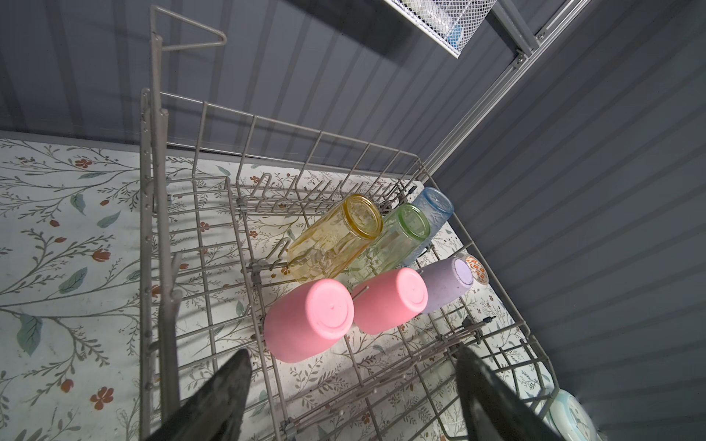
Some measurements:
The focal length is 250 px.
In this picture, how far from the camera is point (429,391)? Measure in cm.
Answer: ~42.8 cm
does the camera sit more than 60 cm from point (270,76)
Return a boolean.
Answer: false
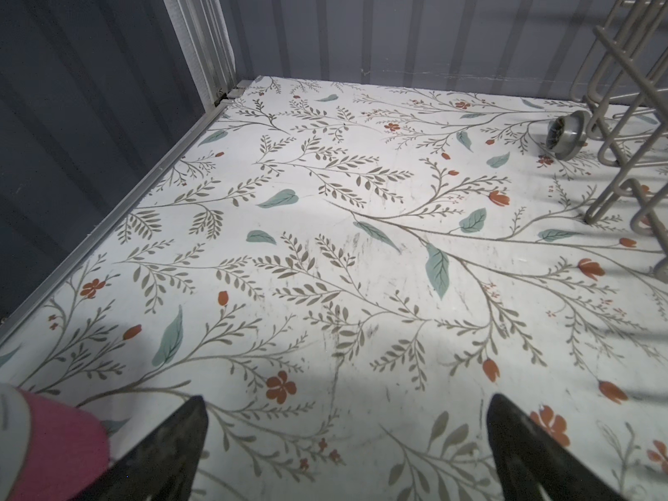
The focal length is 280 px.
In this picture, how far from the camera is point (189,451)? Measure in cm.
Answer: ~8.7 cm
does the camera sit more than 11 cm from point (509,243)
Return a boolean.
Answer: true
